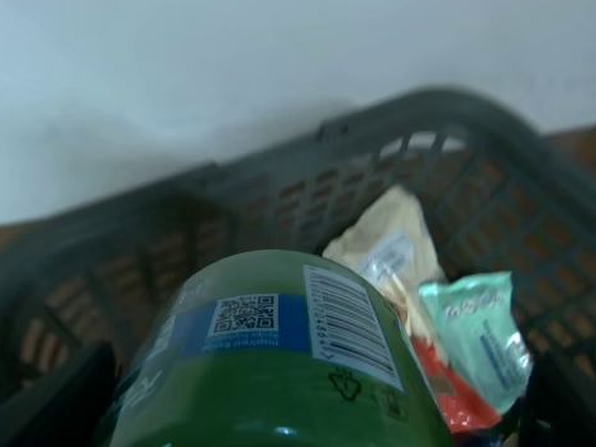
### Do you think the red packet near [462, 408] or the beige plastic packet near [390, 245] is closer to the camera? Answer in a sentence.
Of the red packet near [462, 408] and the beige plastic packet near [390, 245], the shallower in depth is the red packet.

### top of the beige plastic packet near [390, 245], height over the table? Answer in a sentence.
Measured up from the table, the highest point of the beige plastic packet near [390, 245] is at 7.4 inches.

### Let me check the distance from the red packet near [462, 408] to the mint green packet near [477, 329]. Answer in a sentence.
From the red packet near [462, 408] to the mint green packet near [477, 329] it is 3.4 inches.

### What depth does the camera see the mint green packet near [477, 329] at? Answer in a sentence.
The depth at the mint green packet near [477, 329] is 14.4 inches.

